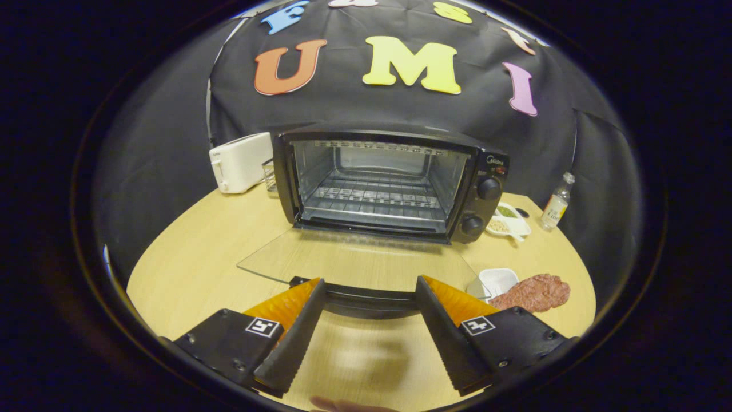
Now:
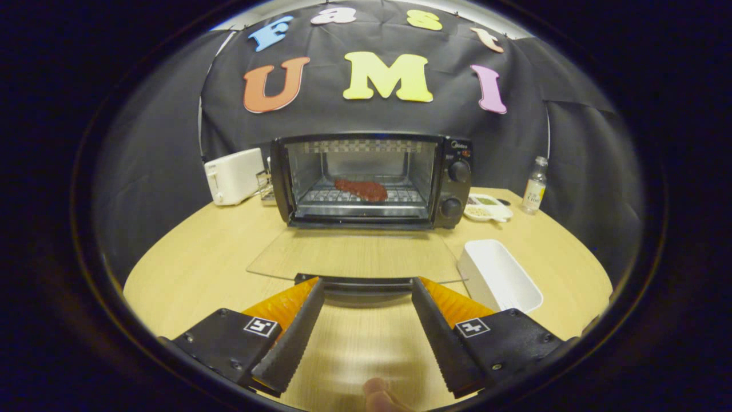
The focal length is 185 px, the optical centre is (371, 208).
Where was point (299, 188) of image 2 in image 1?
[307, 187]
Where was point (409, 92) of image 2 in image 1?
[435, 82]
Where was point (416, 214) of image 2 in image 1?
[432, 227]
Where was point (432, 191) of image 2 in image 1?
[454, 207]
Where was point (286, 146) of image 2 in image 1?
[292, 143]
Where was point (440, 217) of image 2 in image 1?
[458, 234]
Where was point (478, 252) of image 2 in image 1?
[490, 279]
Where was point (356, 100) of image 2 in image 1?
[377, 85]
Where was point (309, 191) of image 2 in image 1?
[318, 187]
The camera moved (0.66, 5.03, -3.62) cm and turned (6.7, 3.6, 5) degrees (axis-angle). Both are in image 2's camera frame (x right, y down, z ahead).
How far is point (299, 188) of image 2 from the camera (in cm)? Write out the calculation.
Match in image 1: (307, 187)
Lens distortion: small
Corrected for the turn = (307, 187) rotated by (-6.7, -3.6, -5) degrees = (293, 215)
Shift in y = 215 - 188 = 27 px
Pixels from centre = 215 - 208 = 7 px
Depth = (focal length × move down - pixels from centre × move ahead) / shift = (185 × 5.03 - 7 × (-3.62)) / 27 = (930.55 - (-25.34)) / 27 = 955.89 / 27 = 35.4 cm
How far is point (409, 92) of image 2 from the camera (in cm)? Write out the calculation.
Match in image 1: (435, 82)
Lens distortion: too large to triangulate
Depth ≈ 57.7 cm
